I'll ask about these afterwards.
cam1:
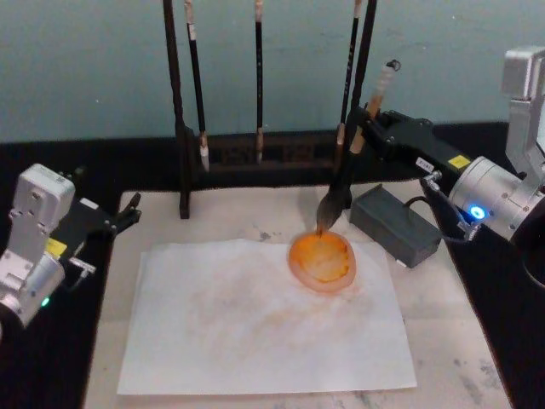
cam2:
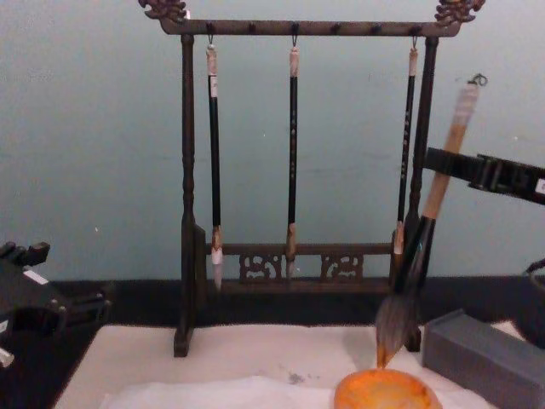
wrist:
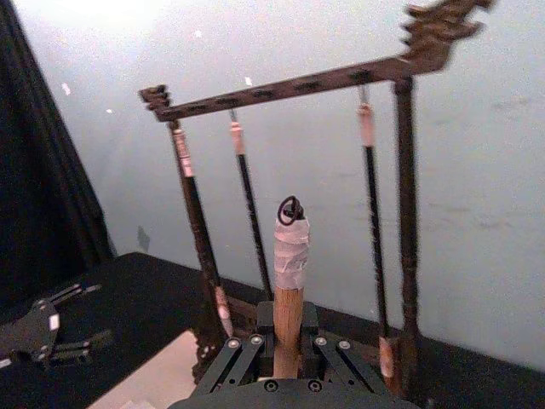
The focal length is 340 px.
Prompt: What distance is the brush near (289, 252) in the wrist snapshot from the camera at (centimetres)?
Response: 12.1 cm

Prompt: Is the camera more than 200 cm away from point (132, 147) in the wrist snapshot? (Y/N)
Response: N

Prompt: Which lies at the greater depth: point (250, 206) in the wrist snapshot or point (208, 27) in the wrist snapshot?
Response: point (208, 27) in the wrist snapshot

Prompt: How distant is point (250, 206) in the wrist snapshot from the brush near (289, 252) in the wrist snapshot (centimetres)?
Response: 19.1 cm

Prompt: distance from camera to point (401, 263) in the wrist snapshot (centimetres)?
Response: 24.1 cm

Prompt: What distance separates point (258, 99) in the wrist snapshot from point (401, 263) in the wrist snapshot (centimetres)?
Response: 16.9 cm

